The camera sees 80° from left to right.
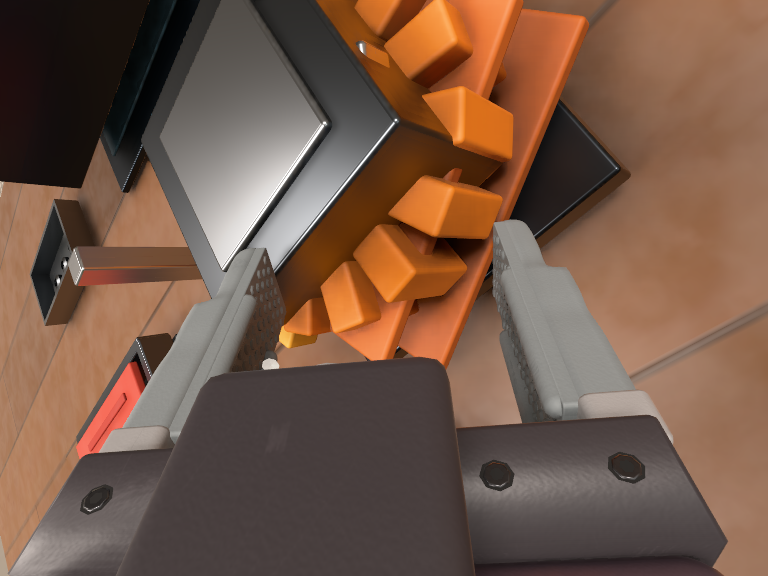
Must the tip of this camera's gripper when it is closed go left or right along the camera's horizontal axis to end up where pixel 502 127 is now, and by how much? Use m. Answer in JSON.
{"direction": "right", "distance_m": 0.043}

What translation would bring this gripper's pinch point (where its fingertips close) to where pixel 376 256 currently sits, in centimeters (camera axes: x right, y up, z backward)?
(-0.2, 0.5, -1.0)

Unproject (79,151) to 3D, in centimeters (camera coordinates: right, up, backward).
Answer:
(-28.7, 12.9, -43.2)

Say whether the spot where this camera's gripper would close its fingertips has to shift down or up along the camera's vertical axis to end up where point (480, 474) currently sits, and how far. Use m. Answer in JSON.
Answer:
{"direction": "down", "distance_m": 0.033}

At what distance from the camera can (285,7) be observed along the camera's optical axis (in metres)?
0.148

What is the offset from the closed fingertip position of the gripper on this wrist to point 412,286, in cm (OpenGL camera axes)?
(1.1, -0.6, -0.9)

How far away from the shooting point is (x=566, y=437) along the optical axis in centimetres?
6.9

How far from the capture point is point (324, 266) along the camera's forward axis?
0.174 metres

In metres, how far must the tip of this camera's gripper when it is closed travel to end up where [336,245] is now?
0.020

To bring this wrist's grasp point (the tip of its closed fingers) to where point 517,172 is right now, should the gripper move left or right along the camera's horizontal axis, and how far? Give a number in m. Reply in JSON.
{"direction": "right", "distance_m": 0.054}

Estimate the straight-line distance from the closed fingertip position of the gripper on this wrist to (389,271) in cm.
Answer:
0.7

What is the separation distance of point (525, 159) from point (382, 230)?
66 millimetres

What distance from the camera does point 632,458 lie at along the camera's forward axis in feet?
0.211

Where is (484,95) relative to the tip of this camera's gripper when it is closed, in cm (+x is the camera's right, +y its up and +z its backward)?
(3.4, 5.8, 0.4)

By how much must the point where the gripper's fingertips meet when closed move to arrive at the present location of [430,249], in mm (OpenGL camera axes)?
(18, 8, -15)

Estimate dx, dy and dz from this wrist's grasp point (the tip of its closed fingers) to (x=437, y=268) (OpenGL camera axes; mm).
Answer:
(20, 1, -12)

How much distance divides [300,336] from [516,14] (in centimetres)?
16.8

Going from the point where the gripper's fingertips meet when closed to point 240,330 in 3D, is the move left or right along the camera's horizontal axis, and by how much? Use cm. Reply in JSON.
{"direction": "left", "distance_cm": 3.7}

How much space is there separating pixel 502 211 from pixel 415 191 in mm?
51

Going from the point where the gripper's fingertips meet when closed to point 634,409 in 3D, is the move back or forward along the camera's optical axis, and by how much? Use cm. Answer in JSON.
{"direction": "back", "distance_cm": 7.7}
